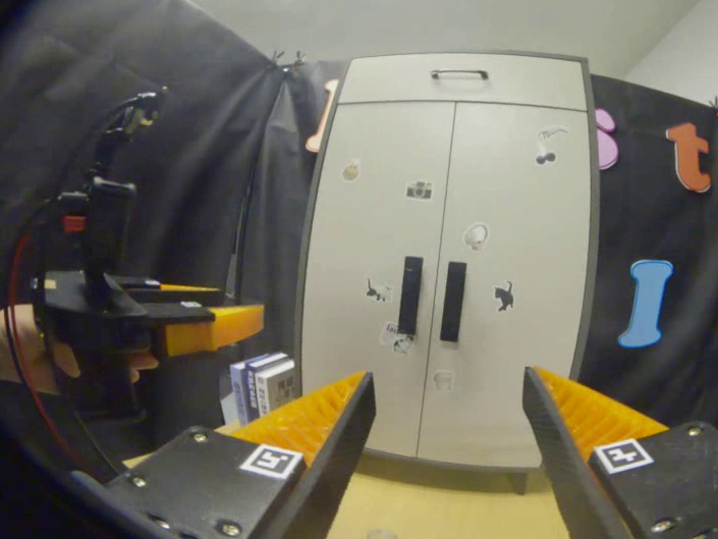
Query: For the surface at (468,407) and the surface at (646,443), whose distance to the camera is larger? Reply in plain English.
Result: The surface at (468,407) sits farther back.
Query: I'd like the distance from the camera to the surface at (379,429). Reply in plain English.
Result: 0.557 m, roughly.
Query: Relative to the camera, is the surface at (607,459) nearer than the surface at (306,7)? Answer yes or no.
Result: Yes
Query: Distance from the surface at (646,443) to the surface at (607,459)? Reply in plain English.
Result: Roughly 0.014 m.
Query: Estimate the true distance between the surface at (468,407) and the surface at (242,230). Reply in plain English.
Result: About 0.875 m.
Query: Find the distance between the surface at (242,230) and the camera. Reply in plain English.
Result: The camera is 1.028 m from the surface at (242,230).
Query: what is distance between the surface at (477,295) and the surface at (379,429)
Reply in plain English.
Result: roughly 0.346 m
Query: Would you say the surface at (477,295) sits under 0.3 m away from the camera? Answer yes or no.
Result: No
